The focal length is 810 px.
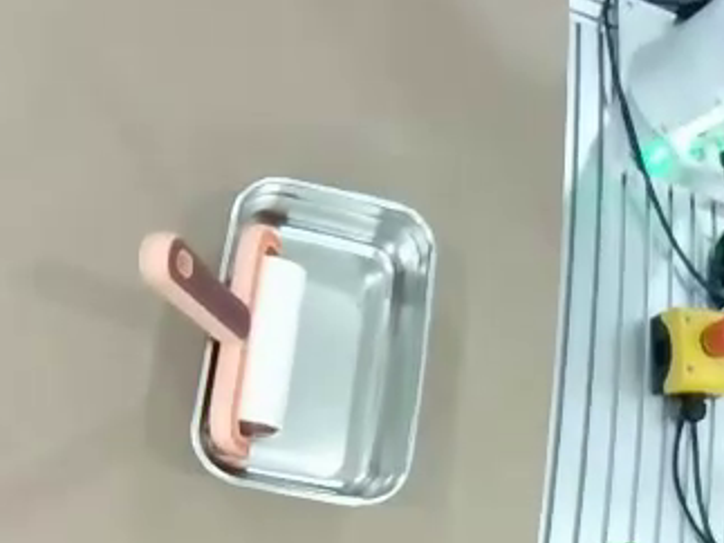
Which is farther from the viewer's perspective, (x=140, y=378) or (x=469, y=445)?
(x=469, y=445)

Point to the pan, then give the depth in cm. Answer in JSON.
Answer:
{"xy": [321, 371], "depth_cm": 51.6}

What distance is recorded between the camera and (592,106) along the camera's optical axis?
840 millimetres

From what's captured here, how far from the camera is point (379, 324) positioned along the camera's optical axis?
0.532 meters

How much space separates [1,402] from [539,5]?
1.715 ft

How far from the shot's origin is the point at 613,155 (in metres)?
0.825

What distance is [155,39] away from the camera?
55.3cm

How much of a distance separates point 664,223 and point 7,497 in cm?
66.8

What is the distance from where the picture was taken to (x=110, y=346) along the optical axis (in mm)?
482

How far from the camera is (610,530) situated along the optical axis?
2.280ft

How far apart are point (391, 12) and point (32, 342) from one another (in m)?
0.362

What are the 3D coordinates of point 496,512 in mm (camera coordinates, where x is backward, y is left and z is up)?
(-520, -90, -159)

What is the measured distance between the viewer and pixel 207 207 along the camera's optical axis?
52.6 centimetres

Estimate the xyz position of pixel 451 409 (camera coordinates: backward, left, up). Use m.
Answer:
(-0.532, -0.060, -0.091)

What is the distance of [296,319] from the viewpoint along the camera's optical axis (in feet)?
1.576

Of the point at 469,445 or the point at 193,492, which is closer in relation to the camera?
the point at 193,492

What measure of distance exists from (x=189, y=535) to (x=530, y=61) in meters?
0.445
